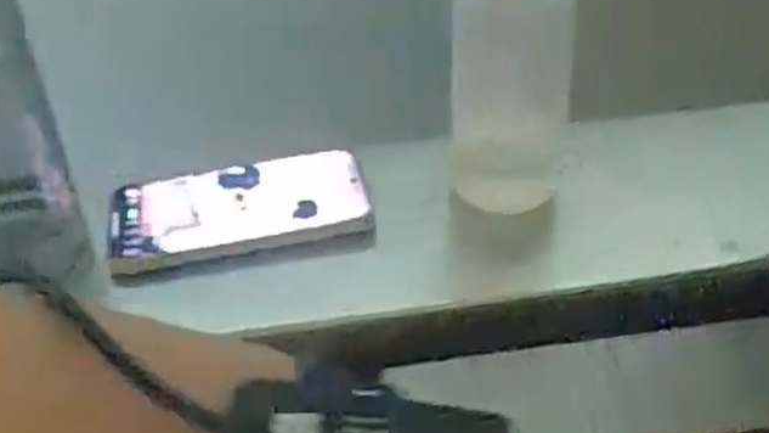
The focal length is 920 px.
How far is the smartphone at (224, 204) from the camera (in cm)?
58.0
